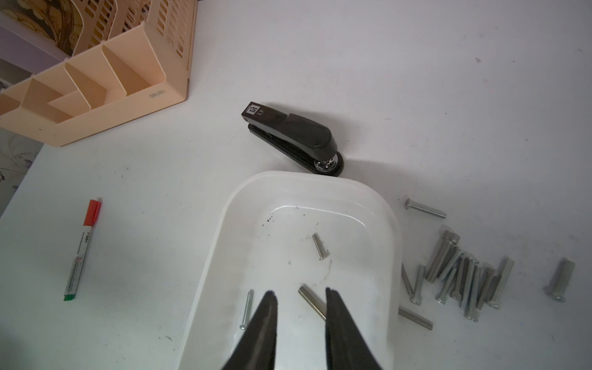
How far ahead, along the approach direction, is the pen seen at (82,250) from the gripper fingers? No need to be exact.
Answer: 18cm
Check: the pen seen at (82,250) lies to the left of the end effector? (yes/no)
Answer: yes
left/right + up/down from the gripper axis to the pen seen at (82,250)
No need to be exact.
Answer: left 33cm, then down 14cm
